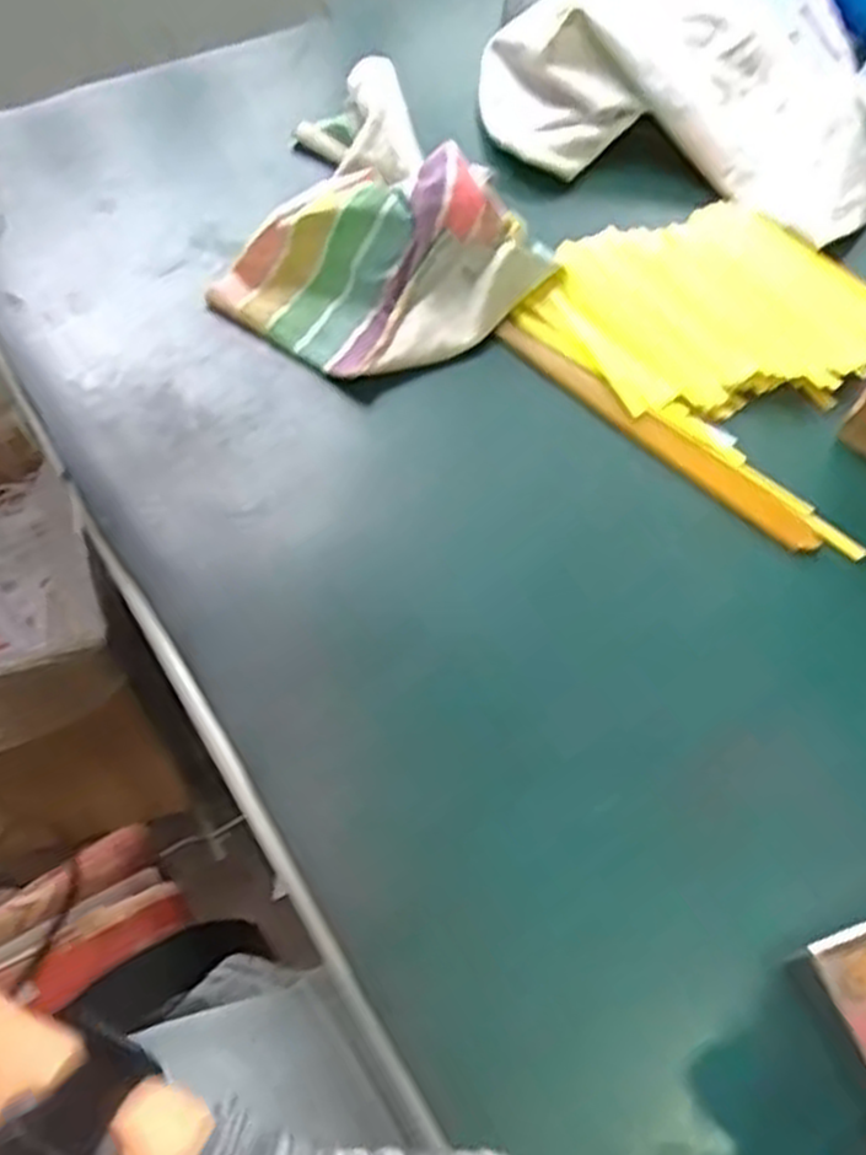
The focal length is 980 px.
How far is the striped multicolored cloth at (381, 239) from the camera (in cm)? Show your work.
Endpoints: (389, 59), (221, 315)
True size ≈ 15.3 cm
Size in pixels = sqrt((389 - 221)^2 + (315 - 59)^2) = 306 px
Depth = focal length * true size / size in pixels = 980 * 15.3 / 306 = 49.0 cm
